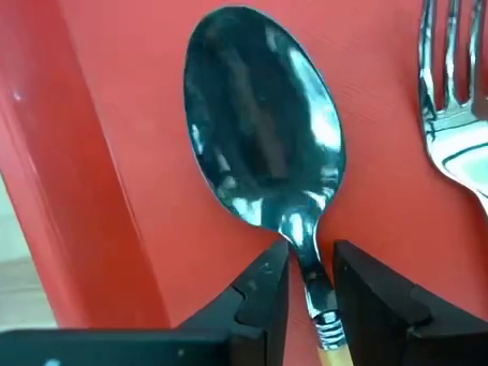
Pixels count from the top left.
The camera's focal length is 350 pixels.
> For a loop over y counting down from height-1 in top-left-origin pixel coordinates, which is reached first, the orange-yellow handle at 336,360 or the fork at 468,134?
the orange-yellow handle
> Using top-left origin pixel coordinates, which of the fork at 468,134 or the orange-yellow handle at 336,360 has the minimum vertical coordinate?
the fork
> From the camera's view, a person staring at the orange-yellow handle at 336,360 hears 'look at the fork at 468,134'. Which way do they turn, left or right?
right
